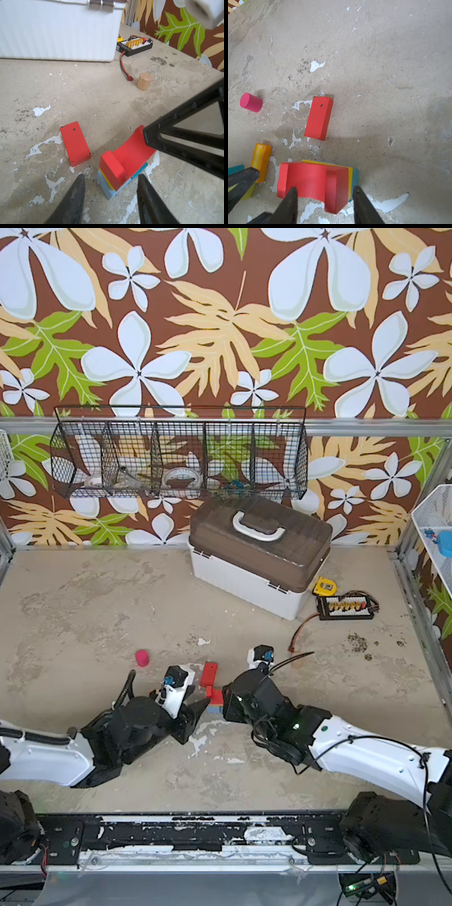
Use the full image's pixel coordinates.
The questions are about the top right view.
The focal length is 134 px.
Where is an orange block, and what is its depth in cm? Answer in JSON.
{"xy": [260, 161], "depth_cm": 22.8}
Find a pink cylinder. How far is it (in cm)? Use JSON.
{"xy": [251, 102], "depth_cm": 26.3}
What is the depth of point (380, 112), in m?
0.171
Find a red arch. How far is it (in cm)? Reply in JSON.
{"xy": [311, 179], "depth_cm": 12.4}
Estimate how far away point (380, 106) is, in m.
0.173
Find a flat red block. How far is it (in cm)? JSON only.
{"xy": [318, 117], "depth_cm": 19.4}
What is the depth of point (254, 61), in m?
0.342
